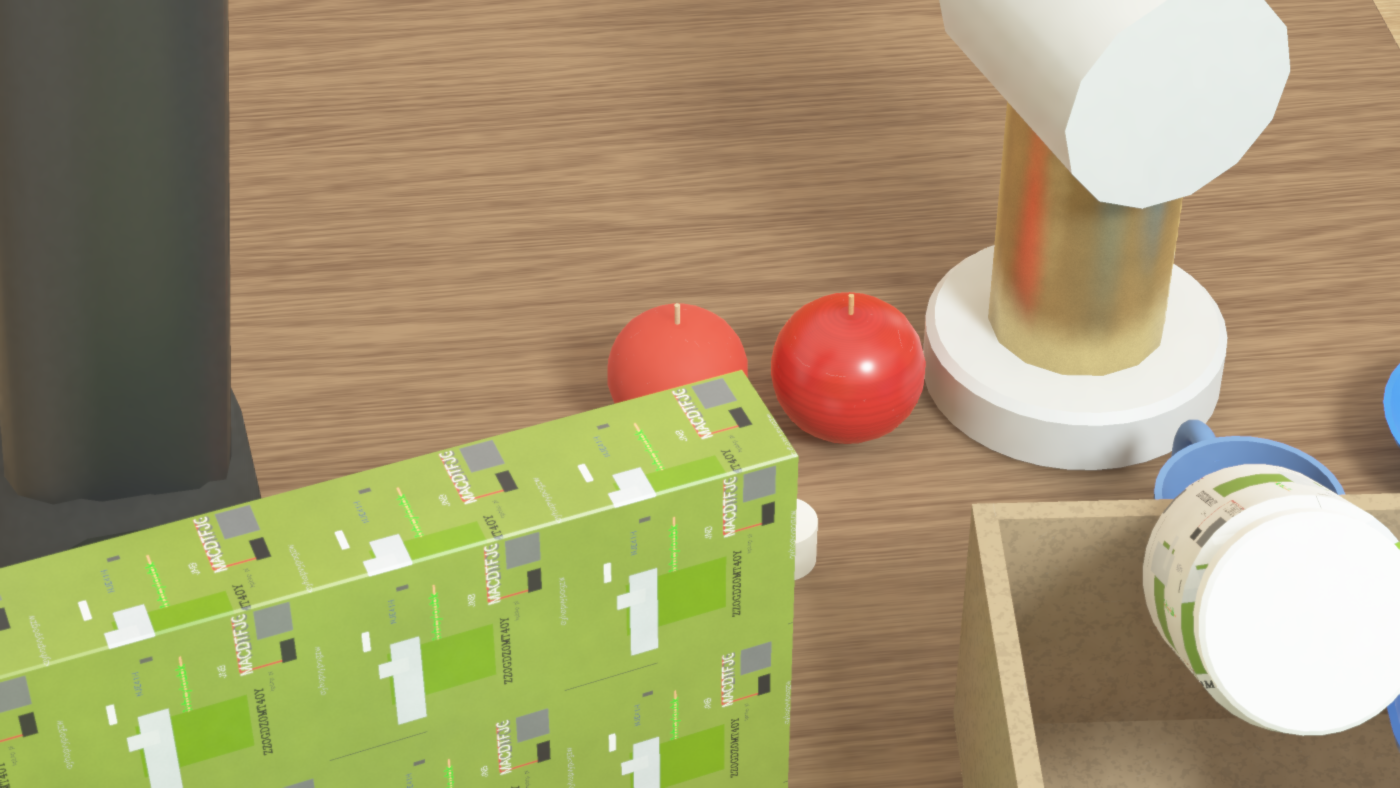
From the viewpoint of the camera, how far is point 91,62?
2.915 feet

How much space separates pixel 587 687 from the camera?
3.318 feet

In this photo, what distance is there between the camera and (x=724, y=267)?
54.53 inches

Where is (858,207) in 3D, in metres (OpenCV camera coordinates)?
(0.081, -0.095, 1.423)

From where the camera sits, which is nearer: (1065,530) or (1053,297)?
(1065,530)

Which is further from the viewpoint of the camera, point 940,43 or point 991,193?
point 940,43

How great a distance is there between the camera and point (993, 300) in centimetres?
128.6

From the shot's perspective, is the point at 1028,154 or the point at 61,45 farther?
the point at 1028,154

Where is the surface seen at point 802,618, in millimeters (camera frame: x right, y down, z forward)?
(44, 97, 1200)

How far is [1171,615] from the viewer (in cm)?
100.2

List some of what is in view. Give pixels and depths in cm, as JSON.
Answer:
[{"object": "jar", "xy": [1278, 599], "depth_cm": 95.9}]

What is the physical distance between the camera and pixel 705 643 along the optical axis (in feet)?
3.35

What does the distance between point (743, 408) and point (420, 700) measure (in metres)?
0.15

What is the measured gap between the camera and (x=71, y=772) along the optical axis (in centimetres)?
93.6

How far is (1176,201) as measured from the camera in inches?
48.30

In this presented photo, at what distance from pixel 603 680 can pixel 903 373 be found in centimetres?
29.3

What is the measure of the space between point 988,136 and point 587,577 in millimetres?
567

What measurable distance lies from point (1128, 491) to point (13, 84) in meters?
0.57
